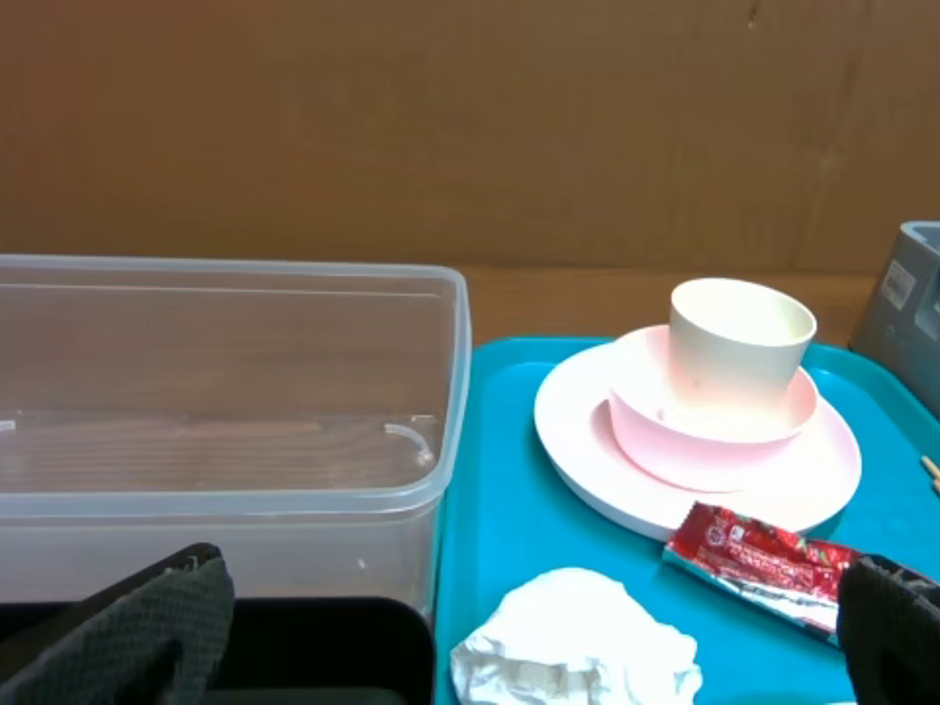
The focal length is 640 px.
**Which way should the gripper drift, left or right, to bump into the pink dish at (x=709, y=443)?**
Right.

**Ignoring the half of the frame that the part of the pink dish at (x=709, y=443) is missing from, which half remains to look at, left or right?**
Right.

